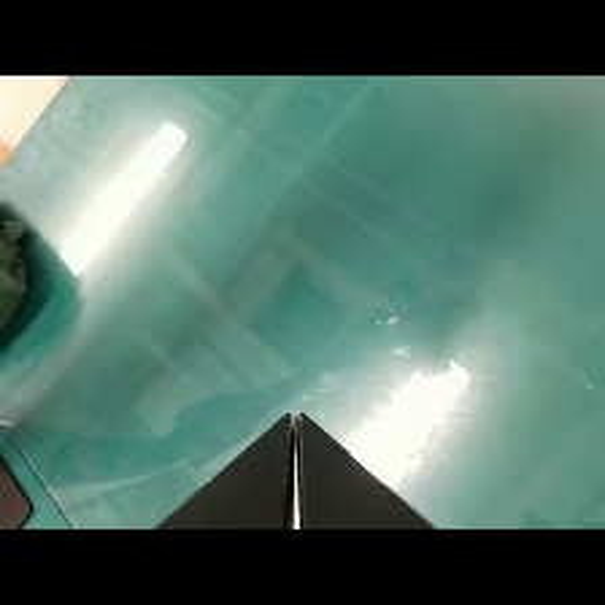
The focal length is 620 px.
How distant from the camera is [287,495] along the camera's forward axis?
13.6cm

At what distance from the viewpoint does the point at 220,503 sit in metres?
0.11

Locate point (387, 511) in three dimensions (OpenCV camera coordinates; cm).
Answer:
(2.2, 3.1, 10.9)

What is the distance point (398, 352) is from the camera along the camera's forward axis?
14.91 inches

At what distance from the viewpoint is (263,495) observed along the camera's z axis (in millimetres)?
117

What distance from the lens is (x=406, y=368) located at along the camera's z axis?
1.223 ft

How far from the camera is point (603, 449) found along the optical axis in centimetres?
31.4

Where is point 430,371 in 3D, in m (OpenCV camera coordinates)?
(0.099, 0.021, 0.365)

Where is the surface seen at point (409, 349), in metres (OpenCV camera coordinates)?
(0.089, 0.008, 0.376)

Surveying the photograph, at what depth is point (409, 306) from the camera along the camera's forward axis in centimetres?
38.4

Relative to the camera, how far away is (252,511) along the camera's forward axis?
0.361 ft

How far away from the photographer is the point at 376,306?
15.56 inches
